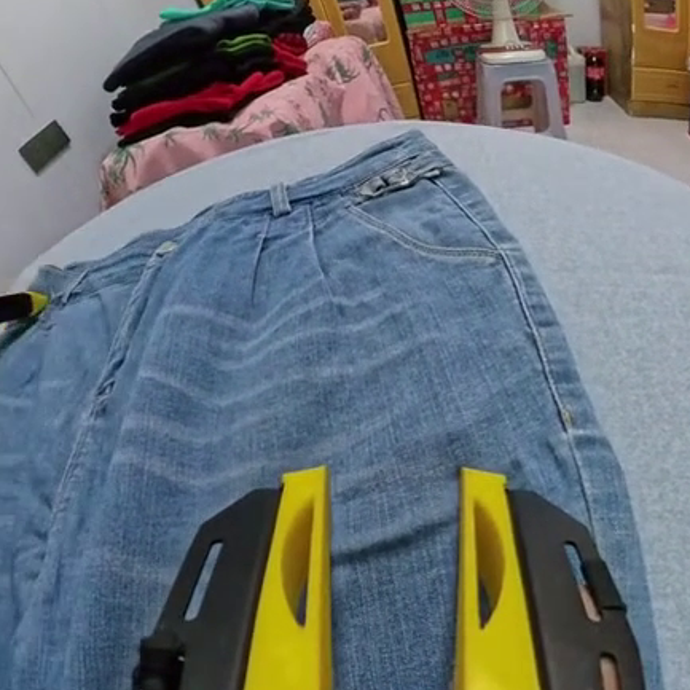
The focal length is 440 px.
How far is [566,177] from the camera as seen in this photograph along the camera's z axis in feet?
1.013

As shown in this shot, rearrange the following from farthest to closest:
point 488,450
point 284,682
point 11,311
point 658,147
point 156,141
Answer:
1. point 658,147
2. point 156,141
3. point 11,311
4. point 488,450
5. point 284,682

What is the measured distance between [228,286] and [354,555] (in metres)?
0.221

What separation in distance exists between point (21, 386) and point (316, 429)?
32.3cm

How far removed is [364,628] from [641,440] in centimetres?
13.5

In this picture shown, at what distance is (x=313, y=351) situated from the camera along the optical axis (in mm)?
240

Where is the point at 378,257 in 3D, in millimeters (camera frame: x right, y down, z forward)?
(20, -55, 282)

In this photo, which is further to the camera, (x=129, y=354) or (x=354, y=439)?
(x=129, y=354)

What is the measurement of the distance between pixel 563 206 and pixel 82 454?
348 millimetres

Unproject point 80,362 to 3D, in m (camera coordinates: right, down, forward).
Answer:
(-0.209, 0.001, 0.327)

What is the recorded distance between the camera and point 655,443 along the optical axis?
0.151m

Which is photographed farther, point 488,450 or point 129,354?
point 129,354

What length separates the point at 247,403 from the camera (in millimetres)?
227

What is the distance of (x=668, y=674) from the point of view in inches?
3.55

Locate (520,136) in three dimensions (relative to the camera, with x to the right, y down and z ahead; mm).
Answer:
(147, -196, 374)

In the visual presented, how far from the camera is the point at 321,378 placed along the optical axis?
22.4 cm

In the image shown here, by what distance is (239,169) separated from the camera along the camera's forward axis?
0.509m

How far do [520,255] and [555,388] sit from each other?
100 mm

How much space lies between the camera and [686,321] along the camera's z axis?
7.56 inches

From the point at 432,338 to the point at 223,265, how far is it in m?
0.189

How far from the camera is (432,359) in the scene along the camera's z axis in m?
0.209

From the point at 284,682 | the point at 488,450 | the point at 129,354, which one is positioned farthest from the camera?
the point at 129,354
